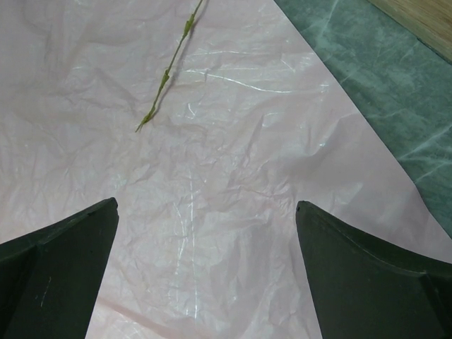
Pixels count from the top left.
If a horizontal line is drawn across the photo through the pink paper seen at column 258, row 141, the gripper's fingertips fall below it.
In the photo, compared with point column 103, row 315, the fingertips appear higher.
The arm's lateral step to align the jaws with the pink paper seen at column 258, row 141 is 0.042 metres to the right.
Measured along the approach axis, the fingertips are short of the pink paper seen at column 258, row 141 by 0.110 metres.
